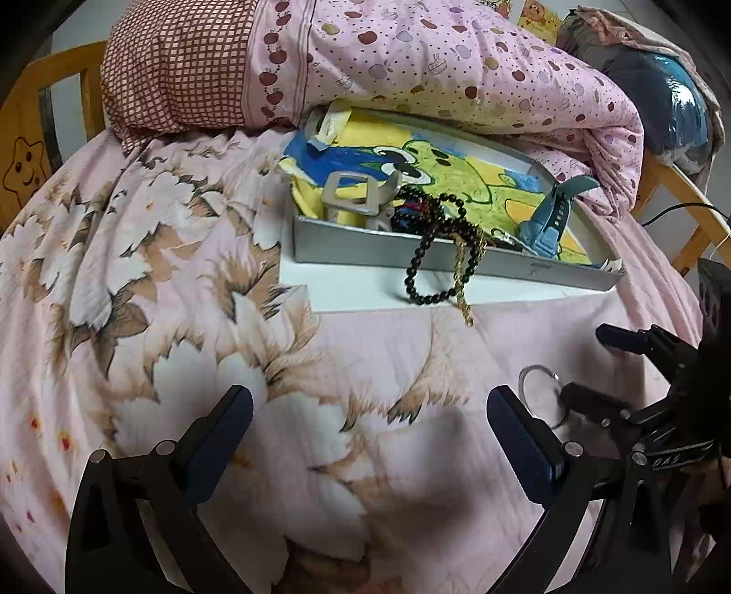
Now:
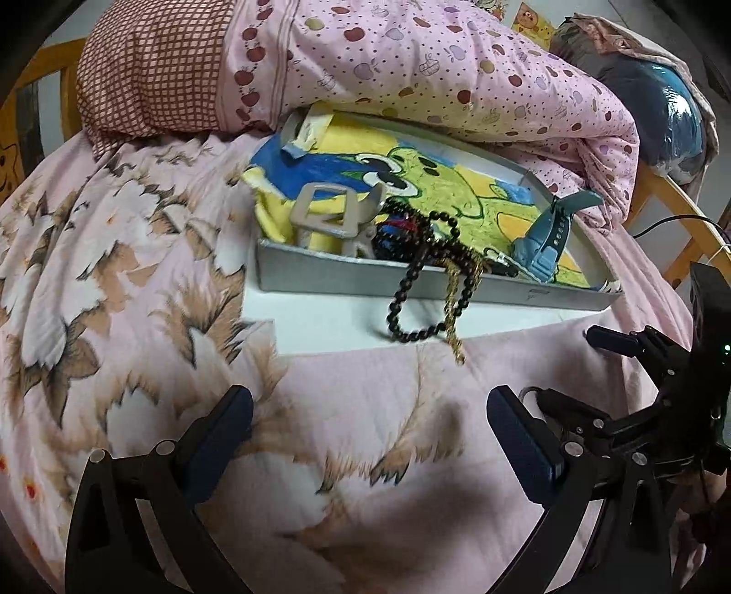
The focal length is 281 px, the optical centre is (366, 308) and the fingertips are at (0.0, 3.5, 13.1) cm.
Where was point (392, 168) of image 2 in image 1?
[407, 159]
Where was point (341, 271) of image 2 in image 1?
[365, 242]
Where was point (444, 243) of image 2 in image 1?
[452, 221]
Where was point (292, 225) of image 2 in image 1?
[323, 205]
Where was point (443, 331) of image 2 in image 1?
[453, 296]
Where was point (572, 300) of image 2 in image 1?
[573, 277]
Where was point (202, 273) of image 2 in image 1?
[243, 247]
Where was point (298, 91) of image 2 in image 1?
[318, 90]
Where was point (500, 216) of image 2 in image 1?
[508, 202]
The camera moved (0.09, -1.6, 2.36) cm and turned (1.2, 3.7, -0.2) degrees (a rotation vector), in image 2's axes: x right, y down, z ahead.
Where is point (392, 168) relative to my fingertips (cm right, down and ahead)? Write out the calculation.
In image 1: (407, 159)
Lens distortion: too large to triangulate
Depth ≈ 27.2 cm
Right of the camera ≈ 2.7 cm
Down from the camera ≈ -14.8 cm
Offset = (right, down, depth) − fingertips = (2.7, -14.8, 27.2) − (0.0, 3.5, 13.1) = (2.7, -18.3, 14.1) cm
Would closing now pinch that exact spot? no
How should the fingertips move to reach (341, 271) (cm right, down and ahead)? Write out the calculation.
In image 1: (365, 242)
Lens distortion: small
With the camera's turn undone = (365, 242) rotated by (-1.2, -3.7, 0.2) degrees = (347, 248)
Shift in y = 248 − 271 = -23 px
Pixels from centre = 248 − 308 = -60 px
Depth = (focal length × move down − pixels from centre × move ahead) ÷ shift = (281 × (-1.6) − (-60) × 2.36) ÷ (-23) = (-449.6 − (-141.6)) ÷ (-23) = -308 ÷ (-23) = 13.4 cm
Right of the camera = (x − centre x) × depth ÷ focal length = (341 − 366) × 13.4 ÷ 281 = -1.2 cm
Down from the camera = (y − centre y) × depth ÷ focal length = (271 − 308) × 13.4 ÷ 281 = -1.8 cm
Offset = (right, down, depth) − fingertips = (-1.2, -1.8, 13.4) − (0.0, 3.5, 13.1) = (-1.2, -5.3, 0.3) cm
Would closing now pinch that exact spot? no
